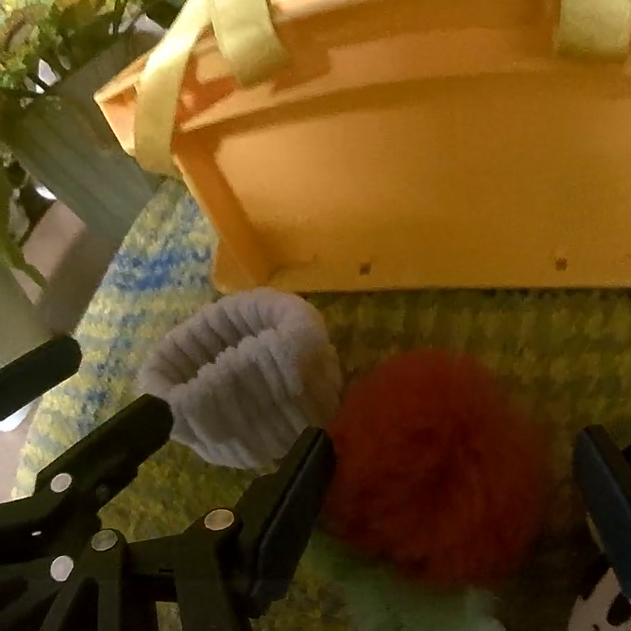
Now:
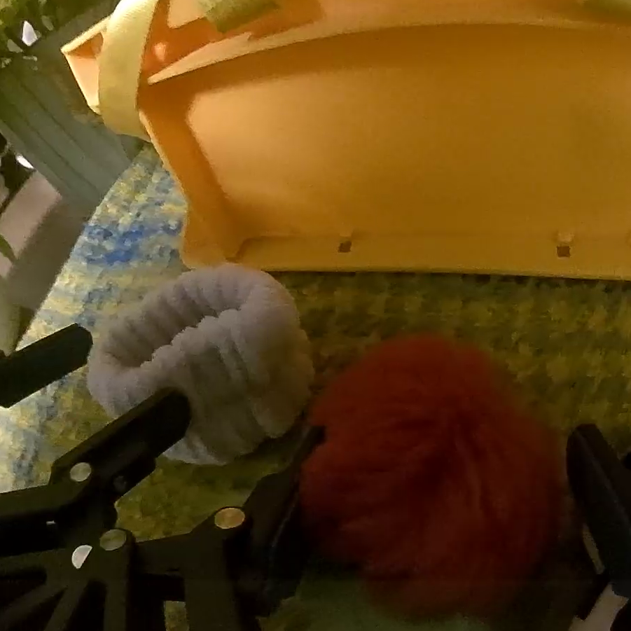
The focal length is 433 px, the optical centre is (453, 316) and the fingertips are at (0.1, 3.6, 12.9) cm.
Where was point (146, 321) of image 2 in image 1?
[191, 343]
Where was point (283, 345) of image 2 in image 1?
[316, 359]
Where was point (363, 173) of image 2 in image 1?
[377, 204]
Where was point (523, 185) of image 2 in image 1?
[520, 208]
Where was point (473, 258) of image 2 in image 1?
[480, 275]
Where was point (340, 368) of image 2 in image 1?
[362, 377]
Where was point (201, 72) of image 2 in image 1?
[228, 122]
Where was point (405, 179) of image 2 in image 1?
[414, 208]
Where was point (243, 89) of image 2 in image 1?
[264, 133]
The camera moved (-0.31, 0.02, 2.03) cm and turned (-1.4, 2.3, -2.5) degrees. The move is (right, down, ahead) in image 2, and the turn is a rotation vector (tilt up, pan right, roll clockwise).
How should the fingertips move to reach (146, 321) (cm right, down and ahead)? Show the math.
Match in image 1: (191, 343)
Lens distortion: too large to triangulate
Depth by eye ~ 12.3 cm
Right of the camera ~ -10.7 cm
Down from the camera ~ 0.2 cm
Offset = (right, down, depth) - fingertips = (-10.7, 0.2, 12.3) - (0.1, 3.6, 12.9) = (-10.8, -3.4, -0.6) cm
Between the fingers? no
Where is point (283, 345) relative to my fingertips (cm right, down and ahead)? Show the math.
Match in image 1: (316, 359)
Lens distortion: too large to triangulate
Depth by eye ~ 12.8 cm
Right of the camera ~ -5.3 cm
Down from the camera ~ 0.9 cm
Offset = (right, down, depth) - fingertips = (-5.3, 0.9, 12.8) - (0.1, 3.6, 12.9) = (-5.4, -2.7, -0.1) cm
Between the fingers? no
